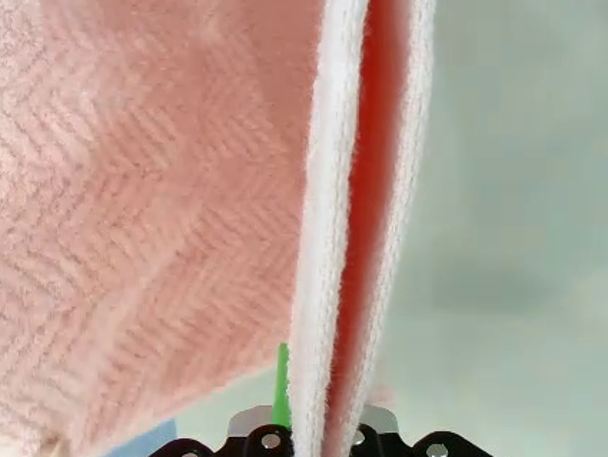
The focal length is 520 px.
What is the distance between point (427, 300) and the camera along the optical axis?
0.498 metres

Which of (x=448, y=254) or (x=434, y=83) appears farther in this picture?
(x=448, y=254)

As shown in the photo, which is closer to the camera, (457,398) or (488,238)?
(488,238)

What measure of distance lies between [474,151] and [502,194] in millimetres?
48

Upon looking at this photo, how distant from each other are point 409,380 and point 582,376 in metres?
0.187

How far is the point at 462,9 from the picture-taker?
41.8 centimetres

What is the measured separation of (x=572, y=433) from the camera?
492 millimetres

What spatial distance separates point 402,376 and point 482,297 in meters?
0.122

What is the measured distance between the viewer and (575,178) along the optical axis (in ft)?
1.408

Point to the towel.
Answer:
(118, 169)

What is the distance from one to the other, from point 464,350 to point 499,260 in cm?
10.2

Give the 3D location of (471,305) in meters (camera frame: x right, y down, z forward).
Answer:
(0.164, 0.076, 0.488)

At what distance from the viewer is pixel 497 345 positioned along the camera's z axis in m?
0.491

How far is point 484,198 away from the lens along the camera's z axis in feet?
1.501

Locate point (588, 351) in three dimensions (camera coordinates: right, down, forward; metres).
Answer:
(0.292, 0.126, 0.466)

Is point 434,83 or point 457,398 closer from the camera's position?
point 434,83

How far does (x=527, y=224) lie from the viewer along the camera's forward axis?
1.485ft

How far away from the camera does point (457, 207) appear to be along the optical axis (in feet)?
1.532
